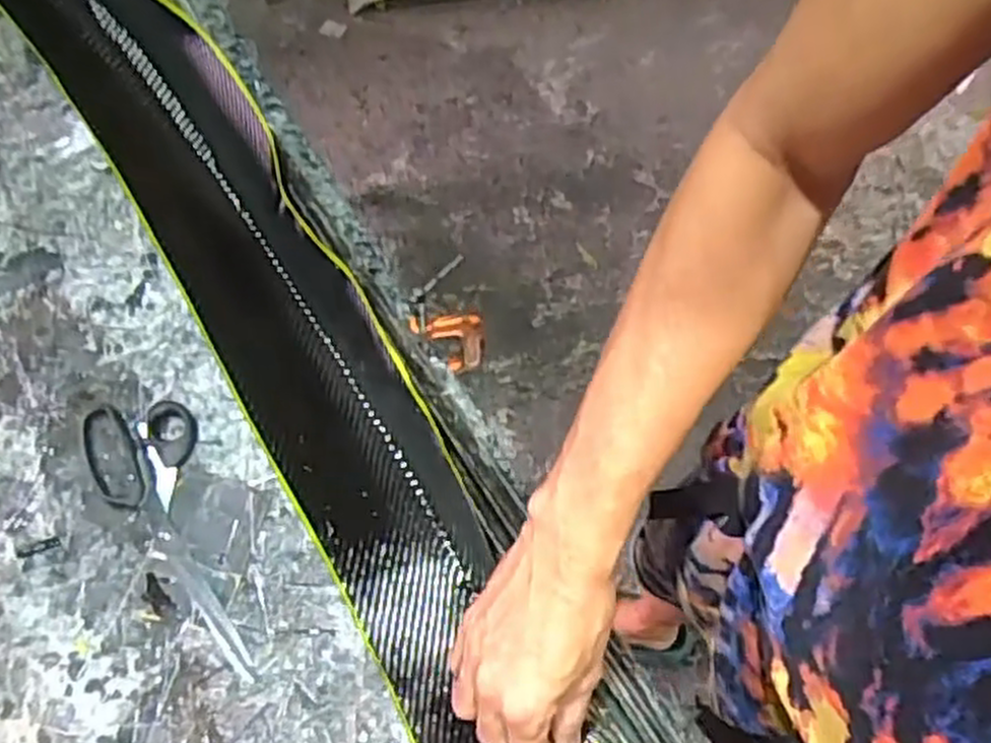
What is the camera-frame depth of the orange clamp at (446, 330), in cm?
67.3
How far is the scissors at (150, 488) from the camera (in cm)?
60.3
